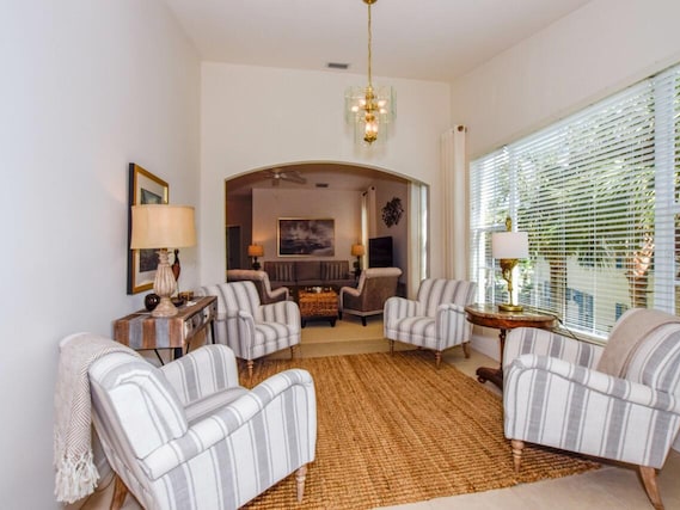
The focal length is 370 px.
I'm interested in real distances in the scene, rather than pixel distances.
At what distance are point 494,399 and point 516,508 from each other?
1.30 m

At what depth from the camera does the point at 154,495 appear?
1.33 meters

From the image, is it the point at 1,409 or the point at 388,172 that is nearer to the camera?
the point at 1,409

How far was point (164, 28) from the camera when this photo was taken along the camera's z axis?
10.2 ft

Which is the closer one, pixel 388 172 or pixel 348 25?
pixel 348 25

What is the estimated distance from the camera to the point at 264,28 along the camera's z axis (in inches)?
138

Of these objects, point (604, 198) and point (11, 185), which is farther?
point (604, 198)

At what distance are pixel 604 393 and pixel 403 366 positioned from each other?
7.28ft

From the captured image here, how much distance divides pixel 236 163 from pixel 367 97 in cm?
195

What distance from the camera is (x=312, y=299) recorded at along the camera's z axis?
5.99 m

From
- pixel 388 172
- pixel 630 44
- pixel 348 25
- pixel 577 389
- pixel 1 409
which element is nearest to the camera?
pixel 1 409

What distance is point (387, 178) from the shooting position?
7.39 m

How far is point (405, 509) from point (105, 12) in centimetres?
312

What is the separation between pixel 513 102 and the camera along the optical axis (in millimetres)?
3870

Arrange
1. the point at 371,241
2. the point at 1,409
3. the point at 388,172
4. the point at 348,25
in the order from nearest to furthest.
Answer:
the point at 1,409, the point at 348,25, the point at 388,172, the point at 371,241

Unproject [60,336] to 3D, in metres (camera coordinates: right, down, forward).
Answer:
(-1.29, 0.38, 1.72)

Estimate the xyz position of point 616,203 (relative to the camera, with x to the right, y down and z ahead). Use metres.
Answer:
(2.06, -0.38, 2.78)

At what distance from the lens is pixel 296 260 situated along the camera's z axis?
30.4 ft

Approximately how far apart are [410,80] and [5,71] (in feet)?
14.2

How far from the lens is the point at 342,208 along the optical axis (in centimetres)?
955

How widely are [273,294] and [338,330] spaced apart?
1.15m

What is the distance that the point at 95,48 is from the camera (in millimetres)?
2015

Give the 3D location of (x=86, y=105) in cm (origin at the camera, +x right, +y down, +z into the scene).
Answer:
(-130, -77, 191)
